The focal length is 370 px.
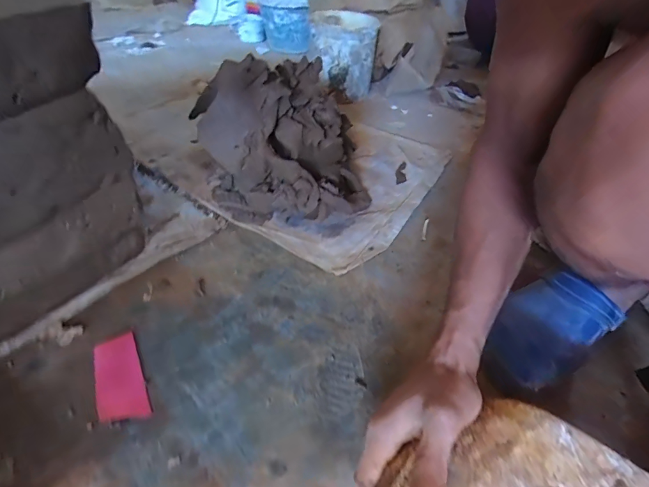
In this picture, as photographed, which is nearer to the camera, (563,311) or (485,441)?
(485,441)

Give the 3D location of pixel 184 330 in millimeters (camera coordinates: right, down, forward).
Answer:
(-173, 107, 451)

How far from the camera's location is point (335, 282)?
0.529 metres

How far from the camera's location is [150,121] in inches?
32.29

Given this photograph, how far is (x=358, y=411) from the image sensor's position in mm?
400

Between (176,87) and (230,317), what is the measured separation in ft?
2.424

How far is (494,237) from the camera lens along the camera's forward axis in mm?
346

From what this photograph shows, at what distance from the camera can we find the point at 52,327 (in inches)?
17.04

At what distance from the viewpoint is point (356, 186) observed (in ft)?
2.211

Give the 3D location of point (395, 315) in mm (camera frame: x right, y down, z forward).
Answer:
(95, 97, 493)

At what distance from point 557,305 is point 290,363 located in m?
0.320

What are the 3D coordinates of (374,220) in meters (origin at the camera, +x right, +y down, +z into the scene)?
(0.084, -0.040, 0.623)

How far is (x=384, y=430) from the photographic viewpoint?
0.978ft

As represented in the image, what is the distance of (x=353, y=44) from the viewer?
2.792 ft

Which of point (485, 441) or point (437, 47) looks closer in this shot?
point (485, 441)

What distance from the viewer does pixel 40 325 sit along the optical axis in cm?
43.2

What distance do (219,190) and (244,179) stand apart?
0.268ft

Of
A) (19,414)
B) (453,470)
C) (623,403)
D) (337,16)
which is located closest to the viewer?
(453,470)

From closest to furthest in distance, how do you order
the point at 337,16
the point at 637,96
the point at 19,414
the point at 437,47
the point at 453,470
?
1. the point at 637,96
2. the point at 453,470
3. the point at 19,414
4. the point at 337,16
5. the point at 437,47

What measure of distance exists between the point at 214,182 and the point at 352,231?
267mm

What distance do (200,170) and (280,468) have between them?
515 millimetres

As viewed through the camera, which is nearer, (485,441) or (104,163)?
(485,441)

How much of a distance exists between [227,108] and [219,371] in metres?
0.345
